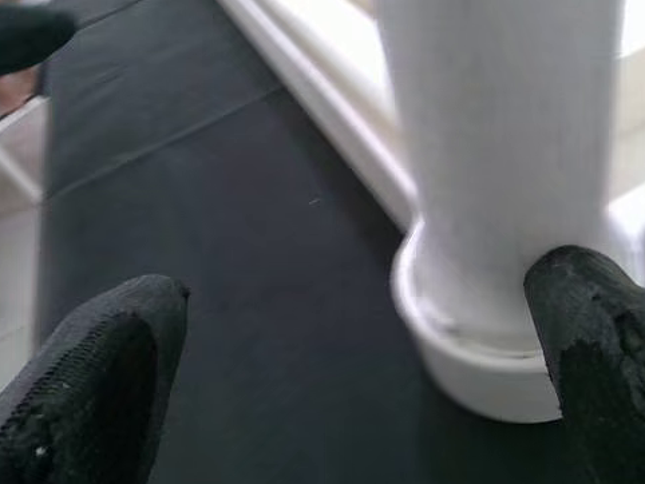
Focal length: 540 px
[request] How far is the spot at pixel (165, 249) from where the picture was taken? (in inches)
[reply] 9.7
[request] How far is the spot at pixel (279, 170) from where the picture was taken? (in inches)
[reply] 10.1
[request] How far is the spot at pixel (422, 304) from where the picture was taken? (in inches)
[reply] 5.2
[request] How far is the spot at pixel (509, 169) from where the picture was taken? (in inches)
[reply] 3.5
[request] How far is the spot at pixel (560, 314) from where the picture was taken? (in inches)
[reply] 3.3
